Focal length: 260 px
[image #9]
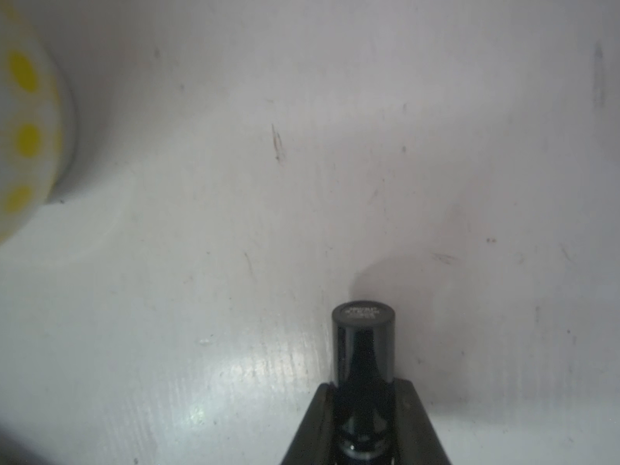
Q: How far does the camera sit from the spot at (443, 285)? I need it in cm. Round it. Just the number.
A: 8
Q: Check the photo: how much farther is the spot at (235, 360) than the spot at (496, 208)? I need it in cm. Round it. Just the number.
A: 3
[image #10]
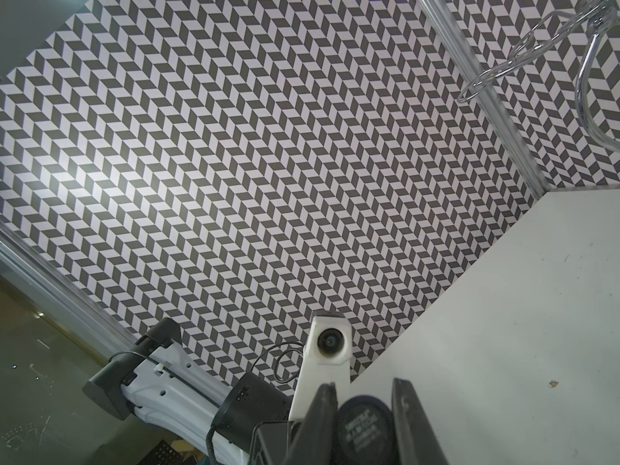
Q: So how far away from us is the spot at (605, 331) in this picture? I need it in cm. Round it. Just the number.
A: 27
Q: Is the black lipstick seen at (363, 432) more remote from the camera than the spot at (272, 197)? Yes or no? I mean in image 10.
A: No
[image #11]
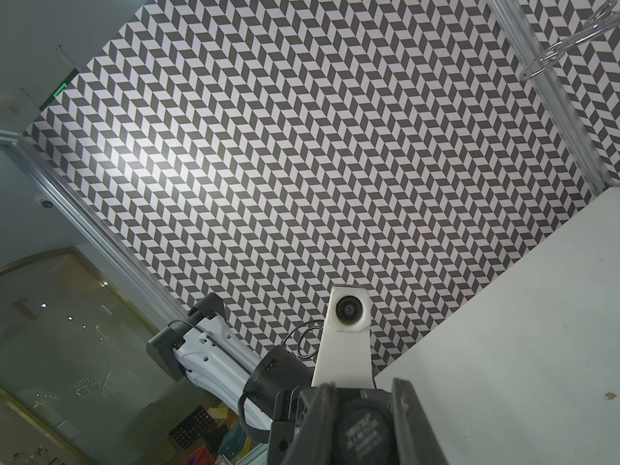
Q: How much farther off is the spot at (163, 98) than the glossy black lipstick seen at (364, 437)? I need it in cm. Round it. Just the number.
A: 54
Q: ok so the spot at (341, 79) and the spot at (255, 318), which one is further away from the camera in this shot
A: spot at (255, 318)
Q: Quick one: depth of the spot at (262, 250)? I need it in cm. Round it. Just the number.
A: 64
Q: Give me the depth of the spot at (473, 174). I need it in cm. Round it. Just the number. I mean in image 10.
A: 62
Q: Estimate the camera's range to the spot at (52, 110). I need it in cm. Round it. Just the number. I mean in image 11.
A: 63
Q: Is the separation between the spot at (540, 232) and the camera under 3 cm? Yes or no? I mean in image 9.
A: No
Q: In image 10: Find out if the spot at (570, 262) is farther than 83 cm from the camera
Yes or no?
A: No
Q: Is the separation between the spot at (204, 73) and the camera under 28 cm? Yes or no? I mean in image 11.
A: No
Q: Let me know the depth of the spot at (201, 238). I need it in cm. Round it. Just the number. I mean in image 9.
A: 10
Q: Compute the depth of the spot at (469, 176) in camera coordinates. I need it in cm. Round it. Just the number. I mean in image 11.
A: 57
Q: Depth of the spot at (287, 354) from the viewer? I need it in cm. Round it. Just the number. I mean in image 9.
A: 10
